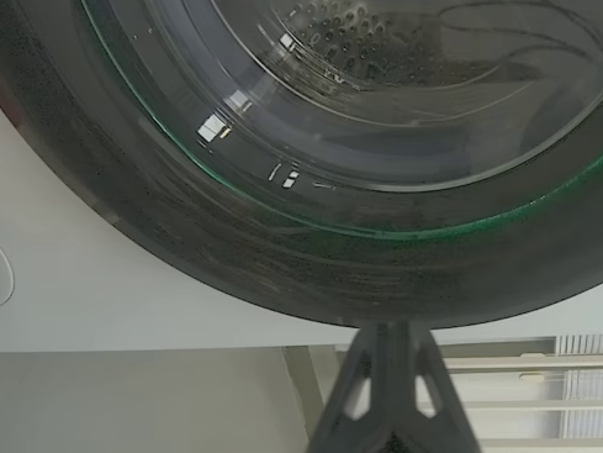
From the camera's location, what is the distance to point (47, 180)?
0.480m

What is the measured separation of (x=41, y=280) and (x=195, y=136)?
191mm

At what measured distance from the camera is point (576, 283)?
395 mm

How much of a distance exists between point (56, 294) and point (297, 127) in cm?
24.8

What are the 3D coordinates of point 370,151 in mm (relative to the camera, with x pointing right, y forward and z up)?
(53, 452, 57)

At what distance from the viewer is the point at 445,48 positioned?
1.388ft

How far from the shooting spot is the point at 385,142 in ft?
1.474

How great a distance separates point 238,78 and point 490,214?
0.205m

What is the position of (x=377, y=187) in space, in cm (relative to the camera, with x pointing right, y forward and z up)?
(5.8, 45.0, 3.0)

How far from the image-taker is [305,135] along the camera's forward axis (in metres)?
0.457

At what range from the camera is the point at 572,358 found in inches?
62.06

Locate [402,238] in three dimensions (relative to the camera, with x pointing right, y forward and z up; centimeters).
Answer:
(7.6, 44.3, -0.9)

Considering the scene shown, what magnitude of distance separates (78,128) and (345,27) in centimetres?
19.5

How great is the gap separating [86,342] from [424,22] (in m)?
0.381

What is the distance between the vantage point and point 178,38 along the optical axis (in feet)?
1.415

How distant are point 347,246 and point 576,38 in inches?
8.41

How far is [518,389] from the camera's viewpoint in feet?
5.563

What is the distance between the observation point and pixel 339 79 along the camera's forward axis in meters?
0.450
